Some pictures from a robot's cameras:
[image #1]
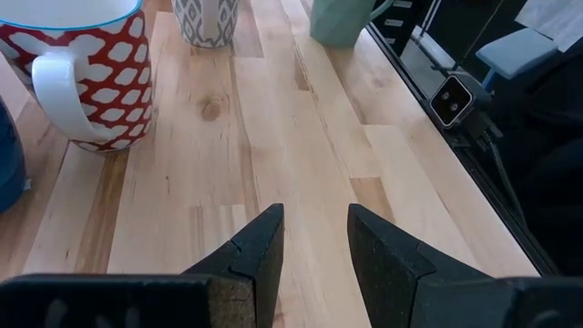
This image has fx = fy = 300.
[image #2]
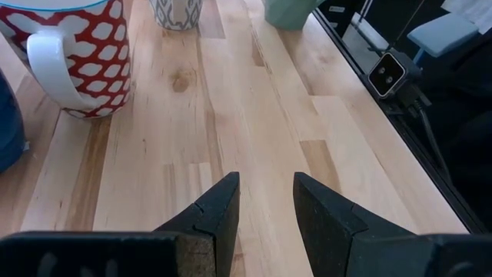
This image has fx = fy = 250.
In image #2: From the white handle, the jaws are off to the right as seen in the photo.
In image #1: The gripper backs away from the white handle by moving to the right.
